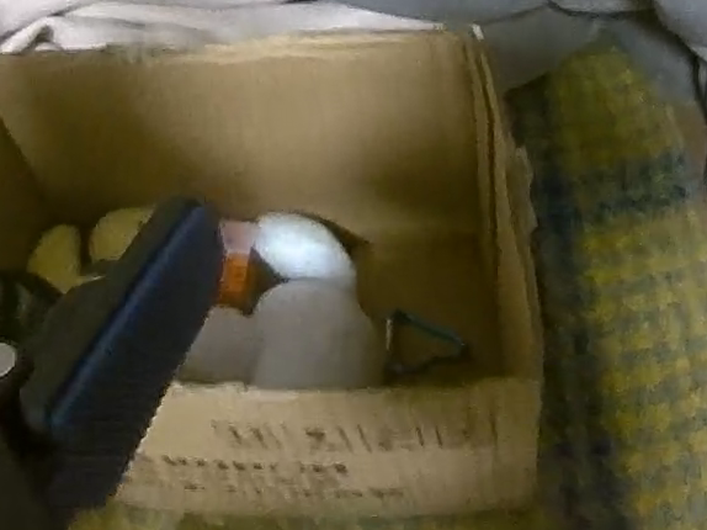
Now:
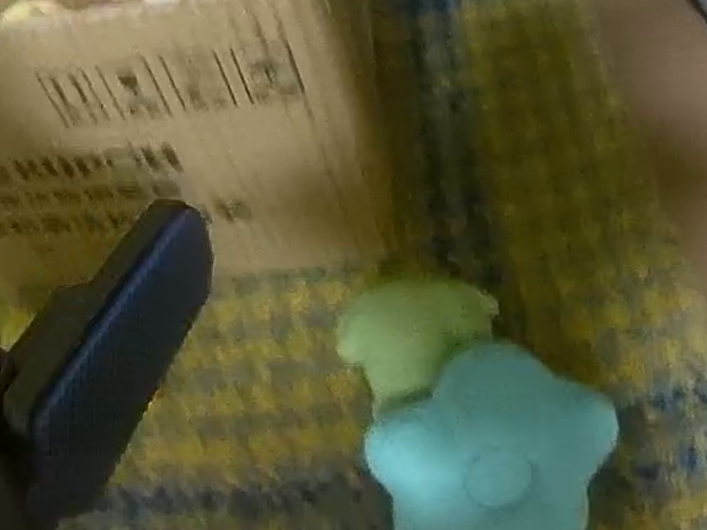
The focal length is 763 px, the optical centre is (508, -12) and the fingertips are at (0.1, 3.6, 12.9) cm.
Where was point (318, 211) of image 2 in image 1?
[470, 488]
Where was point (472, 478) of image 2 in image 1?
out of view
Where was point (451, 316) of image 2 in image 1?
out of view
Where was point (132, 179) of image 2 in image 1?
[292, 475]
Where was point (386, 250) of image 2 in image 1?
[521, 502]
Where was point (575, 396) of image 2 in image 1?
out of view
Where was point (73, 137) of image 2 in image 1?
[238, 454]
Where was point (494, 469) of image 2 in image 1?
out of view
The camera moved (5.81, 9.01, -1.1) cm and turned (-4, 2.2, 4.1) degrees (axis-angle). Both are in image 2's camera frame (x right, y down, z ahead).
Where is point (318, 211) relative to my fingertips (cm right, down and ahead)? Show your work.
Same point in image 1: (470, 488)
Lens distortion: too large to triangulate
Depth by eye: about 26.2 cm
Right of the camera: about -6.9 cm
Down from the camera: about 8.1 cm
Offset = (right, down, depth) - fingertips = (-6.9, 8.1, 26.2) - (0.1, 3.6, 12.9) = (-7.0, 4.5, 13.3) cm
Would closing now pinch that exact spot? no
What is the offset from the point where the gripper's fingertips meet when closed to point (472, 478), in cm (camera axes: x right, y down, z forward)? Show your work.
Same point in image 1: out of view, so can't triangulate
Depth by eye: about 19.2 cm
Right of the camera: about -1.1 cm
Down from the camera: about 14.5 cm
Offset = (right, down, depth) - fingertips = (-1.1, 14.5, 19.2) - (0.1, 3.6, 12.9) = (-1.2, 10.9, 6.3) cm
Would closing now pinch that exact spot? no
